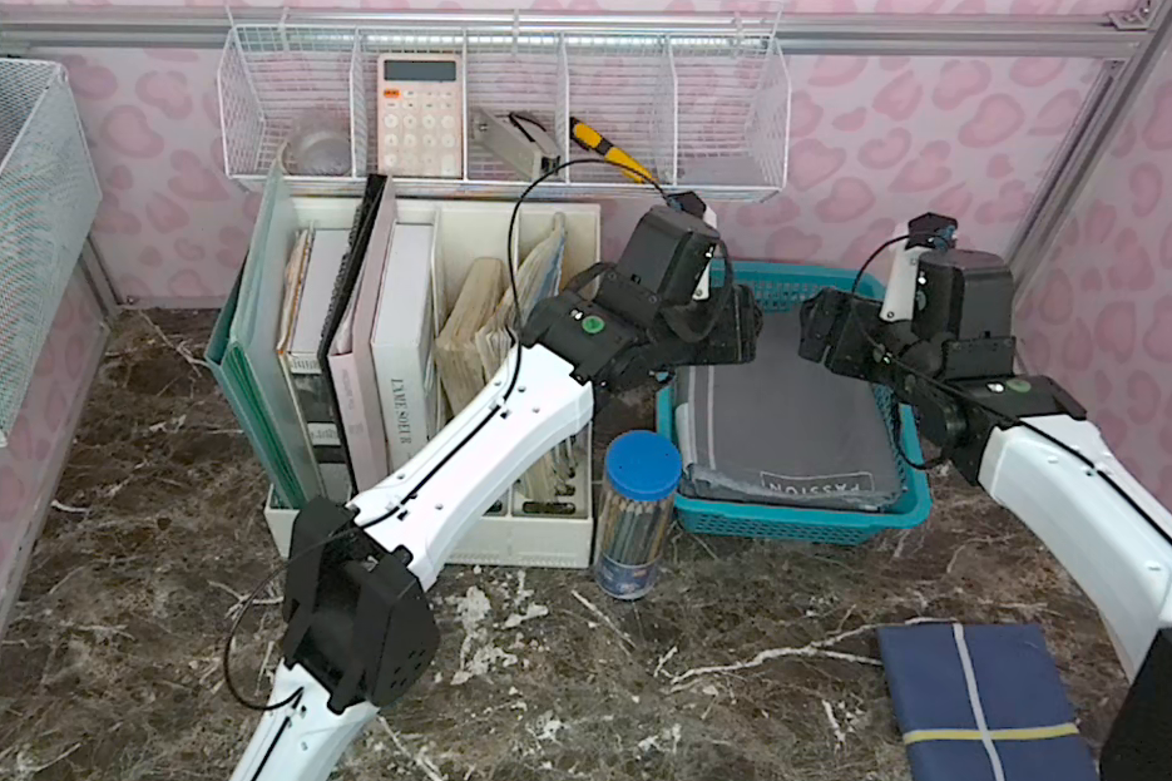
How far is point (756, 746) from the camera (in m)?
0.864
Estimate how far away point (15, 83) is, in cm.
100.2
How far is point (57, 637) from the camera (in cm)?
94.5
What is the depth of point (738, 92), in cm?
102.7
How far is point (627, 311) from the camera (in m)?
0.695
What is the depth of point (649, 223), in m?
0.678
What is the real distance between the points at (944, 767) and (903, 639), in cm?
12.5
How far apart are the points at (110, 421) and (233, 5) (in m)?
0.503
